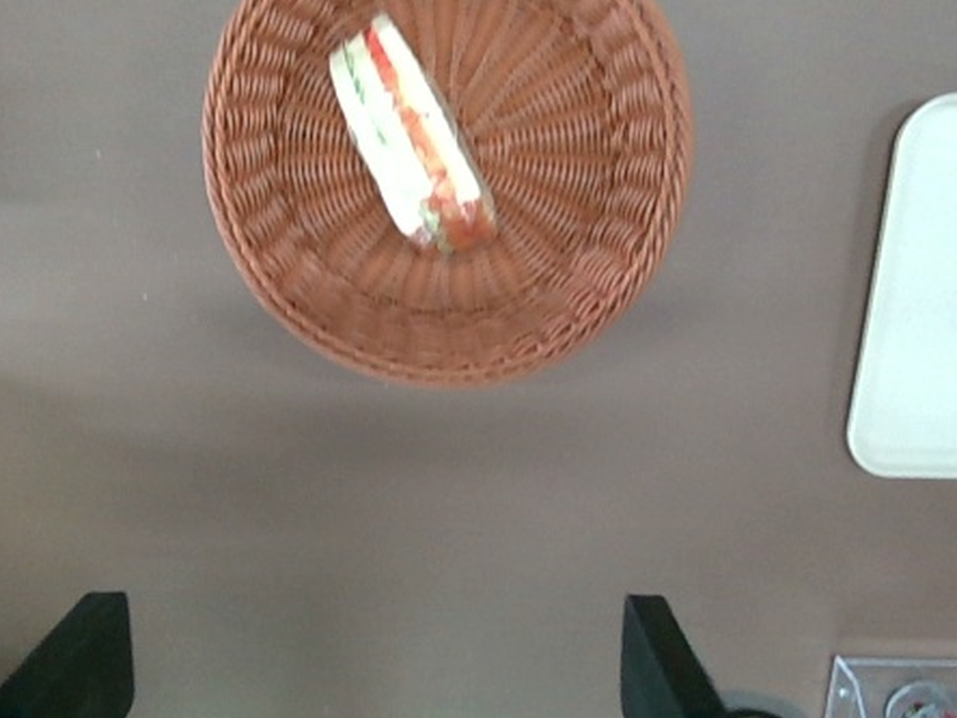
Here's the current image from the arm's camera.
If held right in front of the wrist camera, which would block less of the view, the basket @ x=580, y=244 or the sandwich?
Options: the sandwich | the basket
the sandwich
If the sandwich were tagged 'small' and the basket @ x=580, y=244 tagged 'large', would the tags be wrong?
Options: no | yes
no
